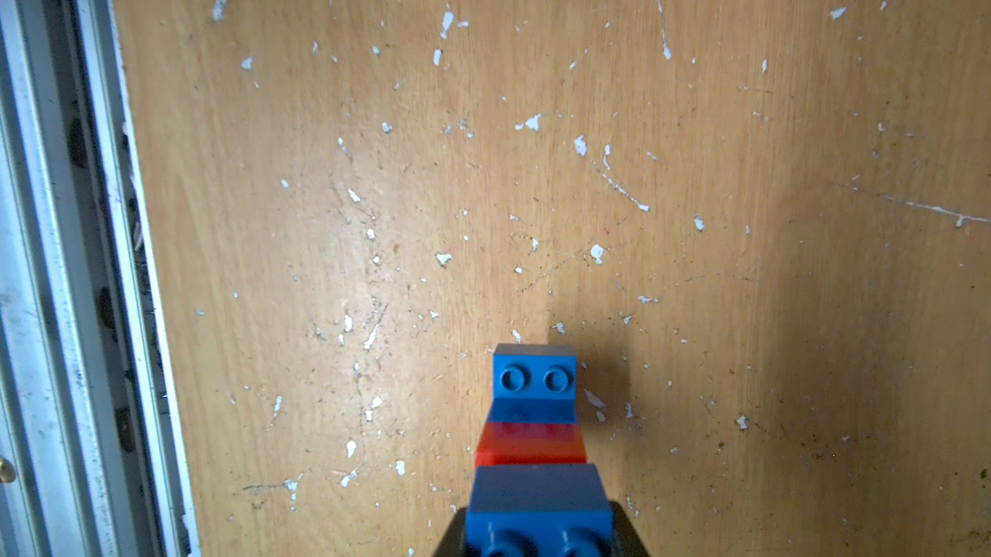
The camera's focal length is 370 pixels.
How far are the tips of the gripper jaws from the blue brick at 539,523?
0.9 inches.
